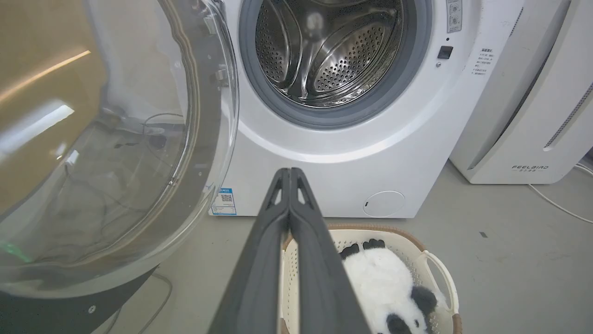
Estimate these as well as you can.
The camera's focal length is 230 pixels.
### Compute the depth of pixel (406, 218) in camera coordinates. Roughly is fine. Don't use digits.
seventy centimetres

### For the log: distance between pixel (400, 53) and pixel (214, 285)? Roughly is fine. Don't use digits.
sixty-five centimetres

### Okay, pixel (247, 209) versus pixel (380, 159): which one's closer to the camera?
pixel (380, 159)

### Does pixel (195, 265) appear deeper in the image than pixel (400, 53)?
yes

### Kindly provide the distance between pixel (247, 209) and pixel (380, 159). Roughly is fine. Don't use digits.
thirty-eight centimetres

